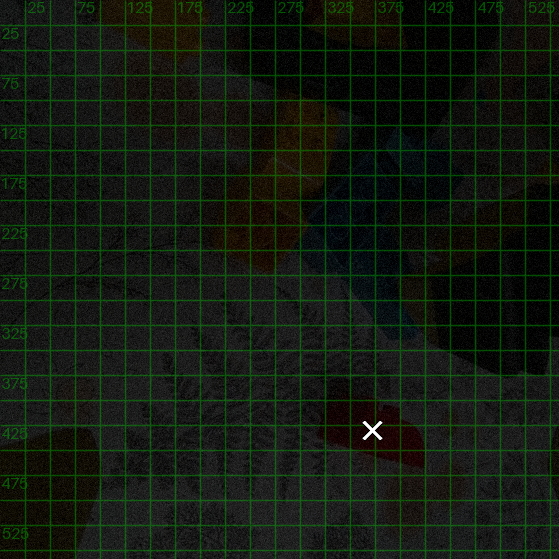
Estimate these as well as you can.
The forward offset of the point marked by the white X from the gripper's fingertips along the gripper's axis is 9.1 centimeters.
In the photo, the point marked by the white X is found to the right of the gripper.
